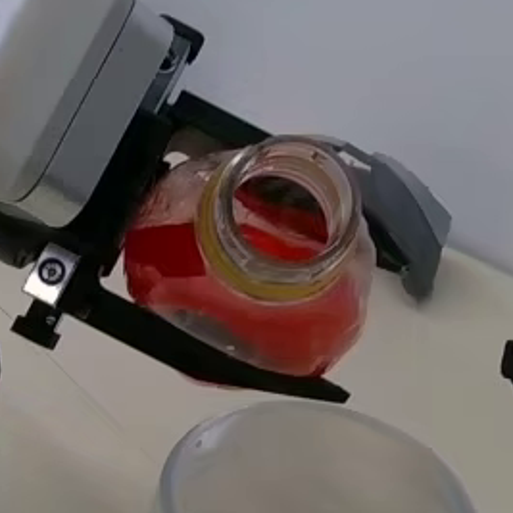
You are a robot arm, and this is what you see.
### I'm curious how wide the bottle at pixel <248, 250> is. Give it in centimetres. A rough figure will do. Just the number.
5

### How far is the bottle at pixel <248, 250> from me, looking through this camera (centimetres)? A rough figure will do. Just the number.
15

